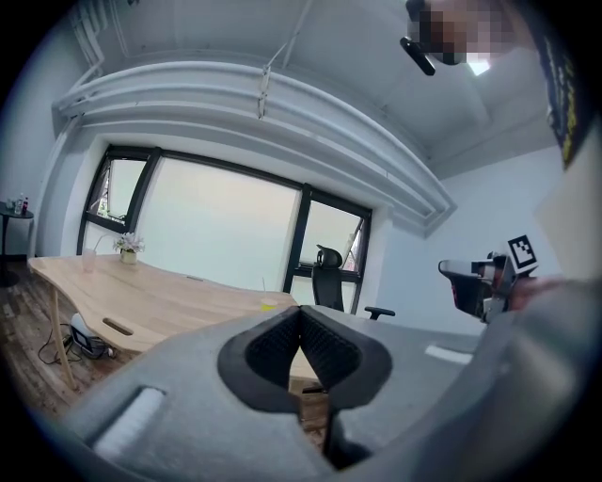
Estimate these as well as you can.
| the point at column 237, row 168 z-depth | 1.233 meters |
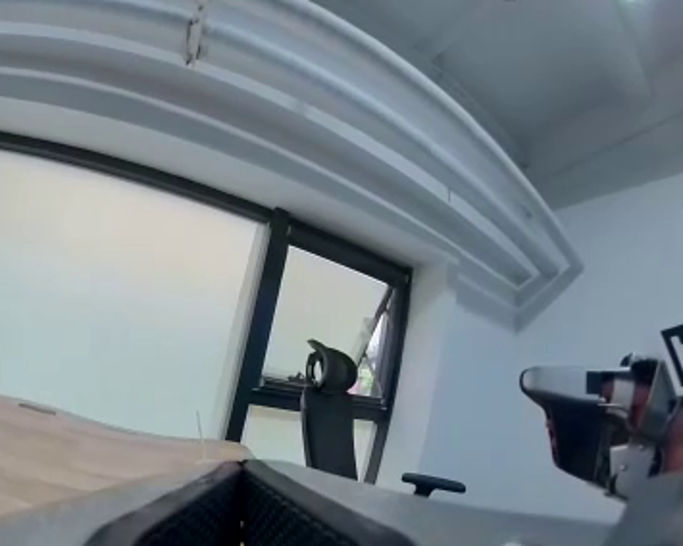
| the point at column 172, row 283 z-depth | 1.127 meters |
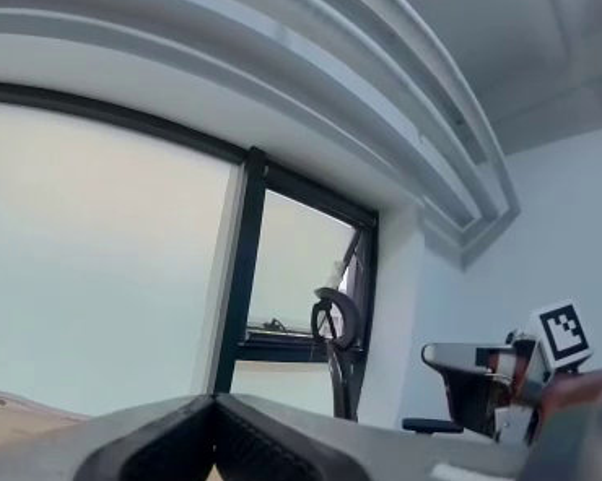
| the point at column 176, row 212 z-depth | 0.922 meters |
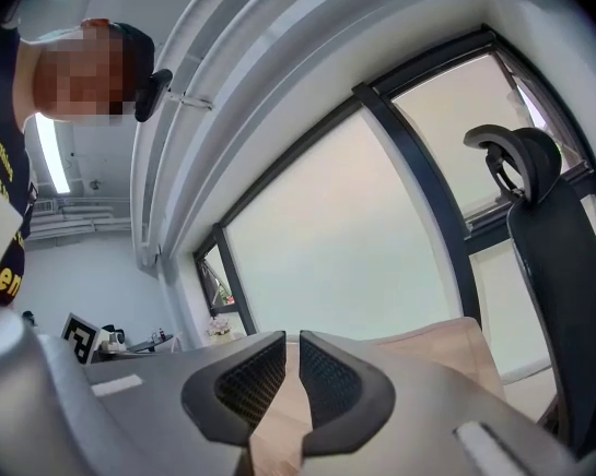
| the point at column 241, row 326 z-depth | 1.607 meters |
